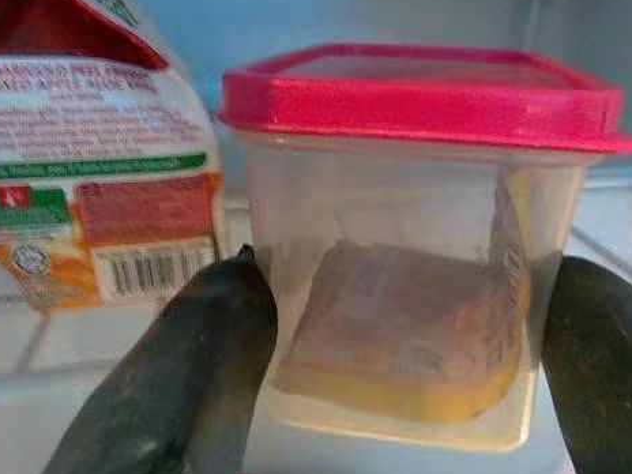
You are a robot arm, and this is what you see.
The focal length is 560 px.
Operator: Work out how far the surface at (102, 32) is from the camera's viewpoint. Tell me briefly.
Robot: 13.8 cm from the camera.
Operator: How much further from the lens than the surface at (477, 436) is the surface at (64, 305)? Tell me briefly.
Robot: 5.2 cm behind.
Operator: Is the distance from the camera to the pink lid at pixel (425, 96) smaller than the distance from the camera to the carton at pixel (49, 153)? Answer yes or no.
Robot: yes
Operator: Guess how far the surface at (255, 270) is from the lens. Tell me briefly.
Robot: Roughly 10.0 cm from the viewpoint.
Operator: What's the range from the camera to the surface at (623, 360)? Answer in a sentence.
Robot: The camera is 6.7 cm from the surface at (623, 360).
